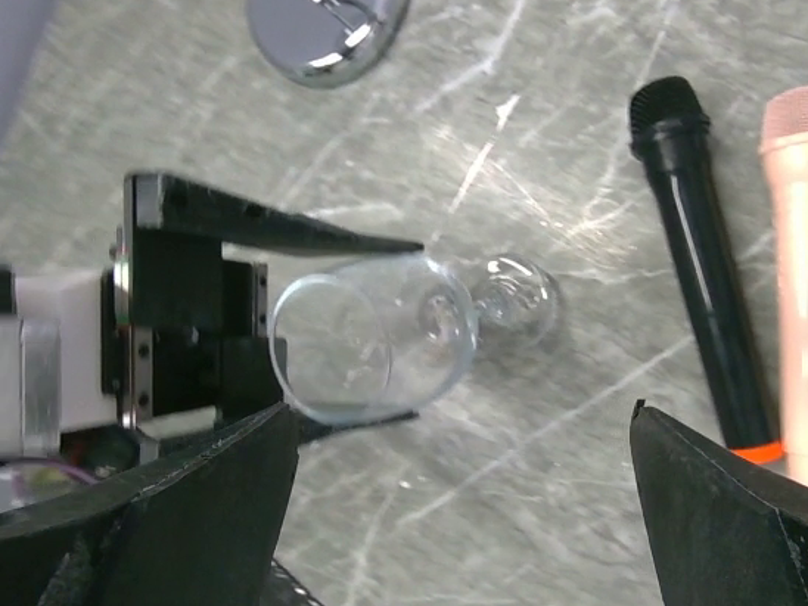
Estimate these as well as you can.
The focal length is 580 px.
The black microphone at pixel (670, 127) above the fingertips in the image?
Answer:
Yes.
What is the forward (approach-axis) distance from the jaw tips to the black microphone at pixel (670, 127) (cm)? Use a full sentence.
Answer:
To be level with the black microphone at pixel (670, 127), the gripper must still advance 24.2 cm.
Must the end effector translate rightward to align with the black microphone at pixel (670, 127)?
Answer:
Yes.
